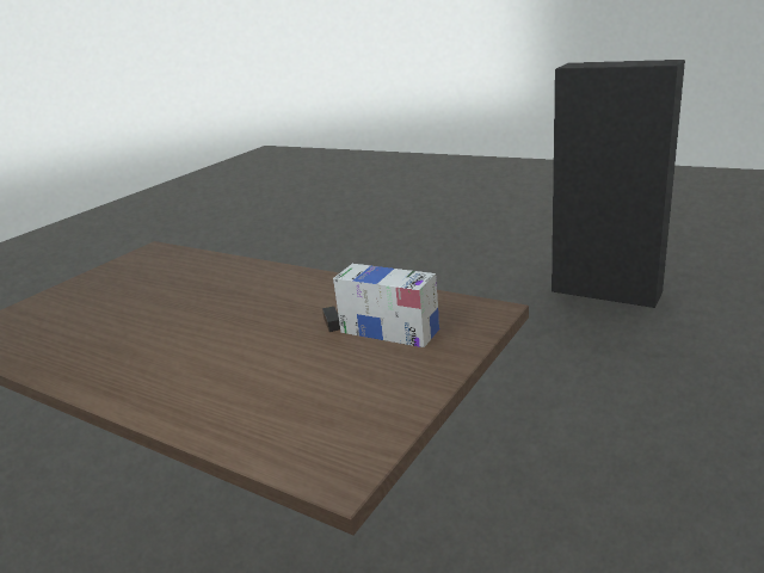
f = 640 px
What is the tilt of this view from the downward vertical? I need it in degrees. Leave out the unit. 65
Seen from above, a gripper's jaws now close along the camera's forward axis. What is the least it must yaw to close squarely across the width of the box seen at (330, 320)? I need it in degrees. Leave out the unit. 75
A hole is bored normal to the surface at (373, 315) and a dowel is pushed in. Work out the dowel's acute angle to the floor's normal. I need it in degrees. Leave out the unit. 90
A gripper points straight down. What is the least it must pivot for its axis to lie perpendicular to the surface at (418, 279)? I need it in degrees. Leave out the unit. 1
